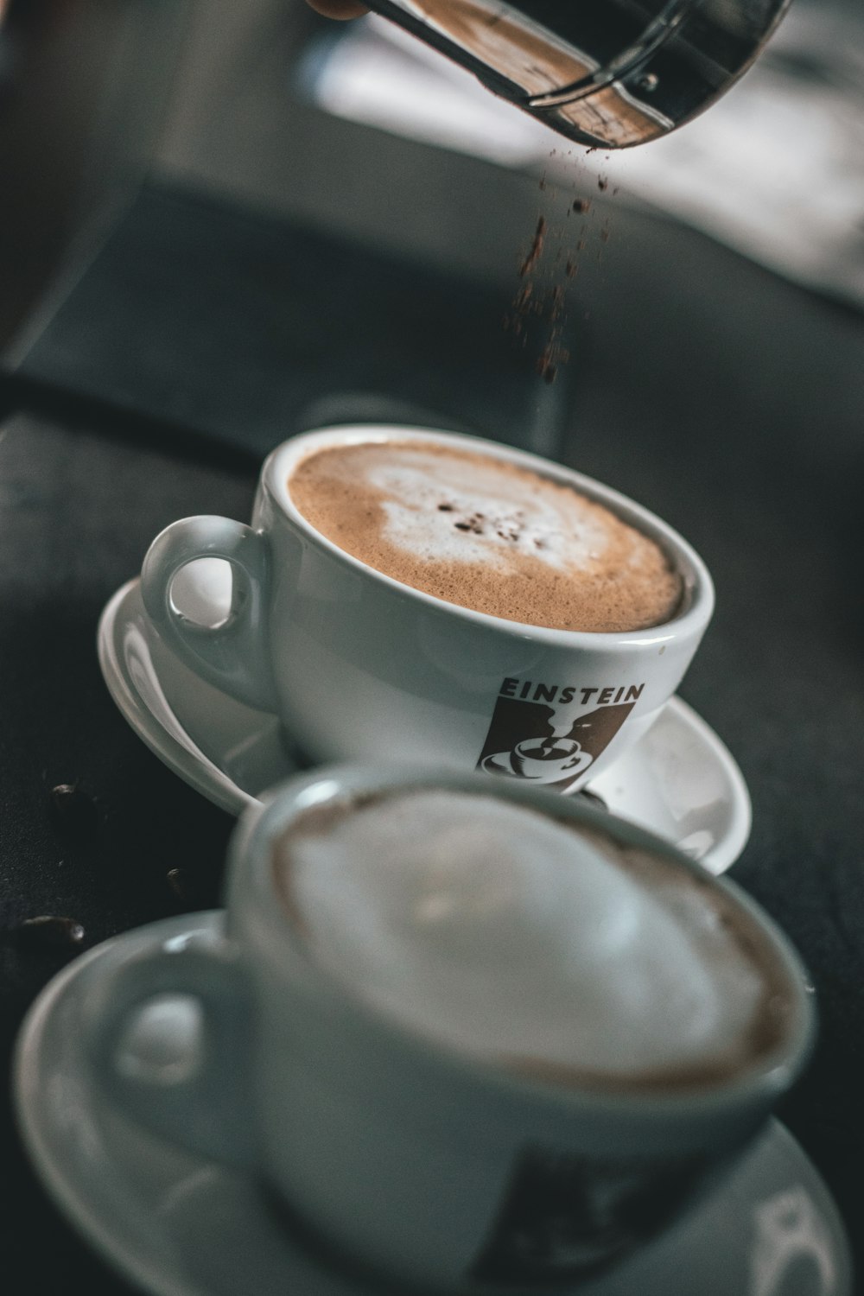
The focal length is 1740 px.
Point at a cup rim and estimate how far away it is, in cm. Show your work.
Location: (446, 1054)
Edges: (238, 831), (798, 1070)
Span in pixels = √((798 - 238)² + (1070 - 831)²) = 609 px
True span ≈ 9.7 cm
Distance from the camera = focal length × true span / span in pixels = 1740 × 9.7 / 609 = 27.7 cm
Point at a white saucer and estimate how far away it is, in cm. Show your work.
Location: (259, 752)
Edges: (109, 689), (746, 803)
Span in pixels = √((746 - 109)² + (803 - 689)²) = 647 px
True span ≈ 16.1 cm
Distance from the camera = focal length × true span / span in pixels = 1740 × 16.1 / 647 = 43.3 cm
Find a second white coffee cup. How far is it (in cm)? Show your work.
Location: (417, 639)
Edges: (142, 581), (674, 689)
Span in pixels = √((674 - 142)² + (689 - 581)²) = 543 px
True span ≈ 12.5 cm
Distance from the camera = focal length × true span / span in pixels = 1740 × 12.5 / 543 = 40.1 cm
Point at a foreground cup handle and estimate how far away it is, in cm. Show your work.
Location: (194, 1078)
Edges: (145, 956), (228, 1164)
Span in pixels = √((228 - 145)² + (1164 - 956)²) = 224 px
True span ≈ 3.6 cm
Distance from the camera = focal length × true span / span in pixels = 1740 × 3.6 / 224 = 28.0 cm
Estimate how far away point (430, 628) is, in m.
0.383
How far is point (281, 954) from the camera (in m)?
0.269
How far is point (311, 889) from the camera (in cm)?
28.3
